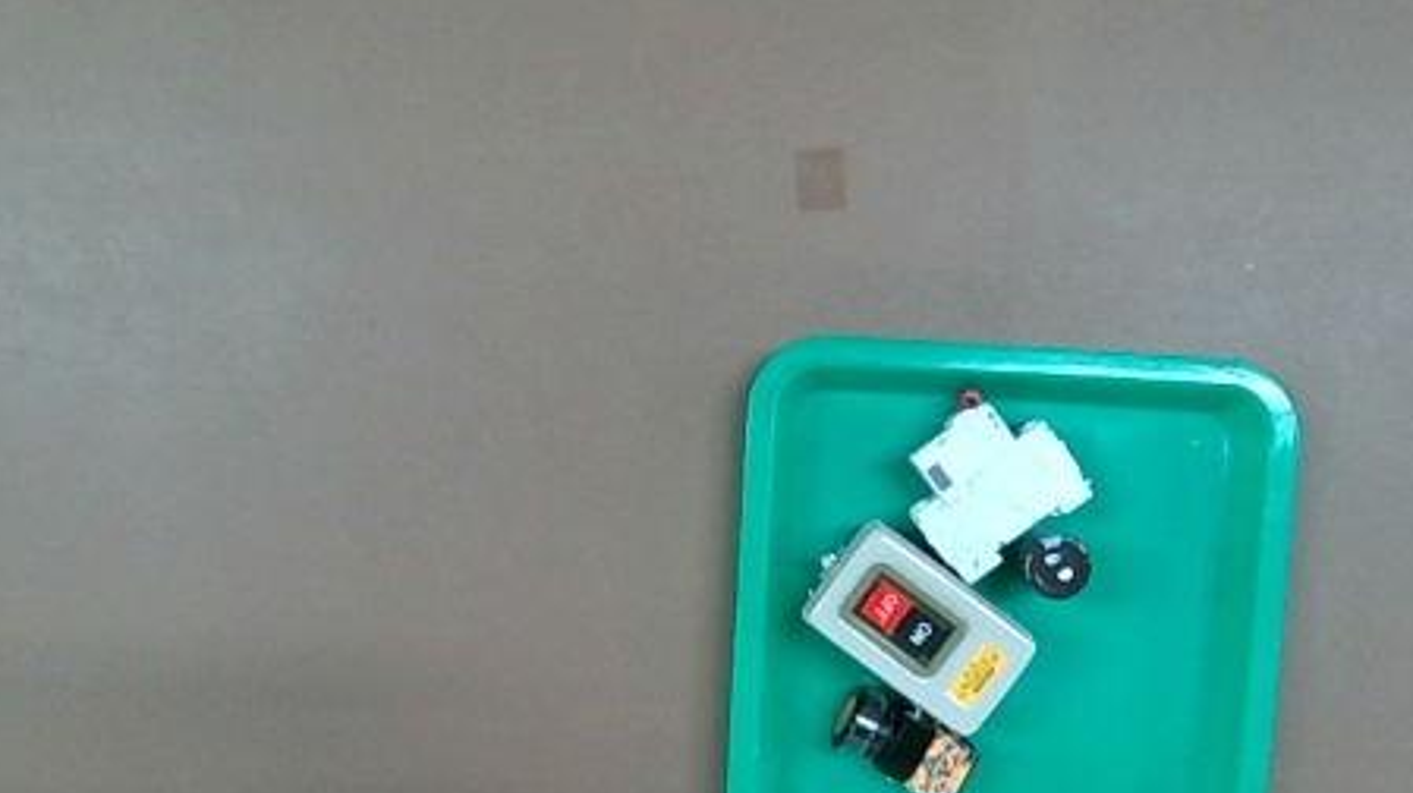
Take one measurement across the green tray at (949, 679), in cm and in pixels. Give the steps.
Actual size ≈ 26.2 cm
Edge pixels: (735, 666), (1272, 699)
Size in the image = √((1272 - 735)² + (699 - 666)²) = 538 px
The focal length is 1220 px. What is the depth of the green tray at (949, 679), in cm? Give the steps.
Distance from the camera = focal length × actual size / size in the image = 1220 × 26.2 / 538 = 59.4 cm
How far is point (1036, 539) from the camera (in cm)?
56.9
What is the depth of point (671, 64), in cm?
59.4
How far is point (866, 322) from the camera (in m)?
0.604
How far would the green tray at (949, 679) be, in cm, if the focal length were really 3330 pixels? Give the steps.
Distance from the camera = focal length × actual size / size in the image = 3330 × 26.2 / 538 = 162.2 cm
